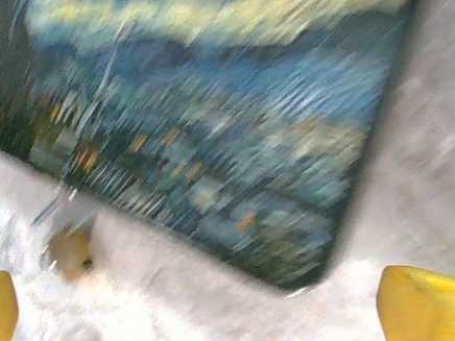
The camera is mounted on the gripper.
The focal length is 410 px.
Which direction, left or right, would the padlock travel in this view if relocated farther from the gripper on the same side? left
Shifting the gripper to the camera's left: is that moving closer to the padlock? yes
